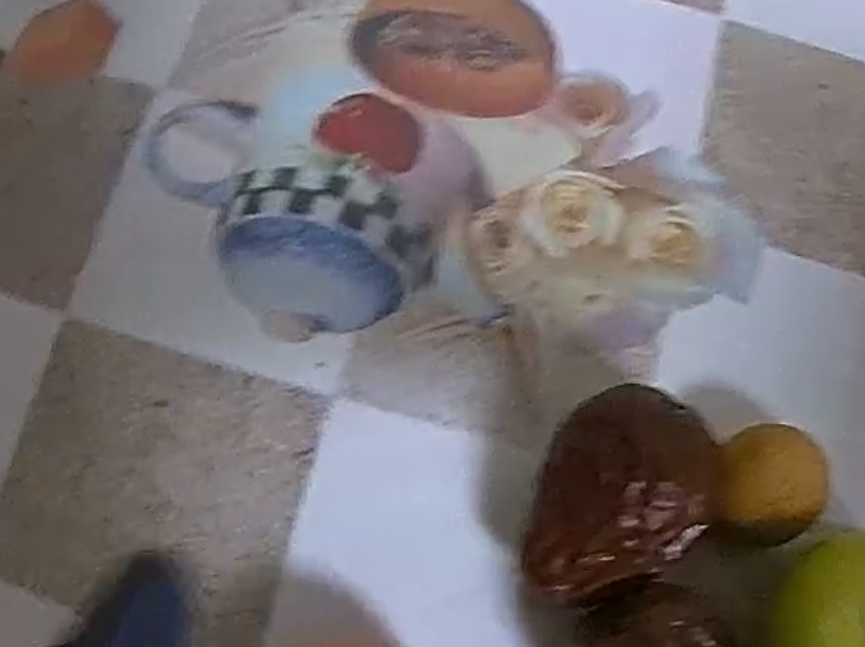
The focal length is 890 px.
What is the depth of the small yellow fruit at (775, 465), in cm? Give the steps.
Real span ≈ 2.4 cm
Endpoints: (774, 539), (777, 423)
Span in pixels = √((777 - 774)² + (539 - 423)²) = 116 px
Distance = focal length × real span / span in pixels = 890 × 2.4 / 116 = 18.4 cm
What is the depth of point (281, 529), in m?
0.17
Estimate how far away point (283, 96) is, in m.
0.21
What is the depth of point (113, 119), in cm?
20.0
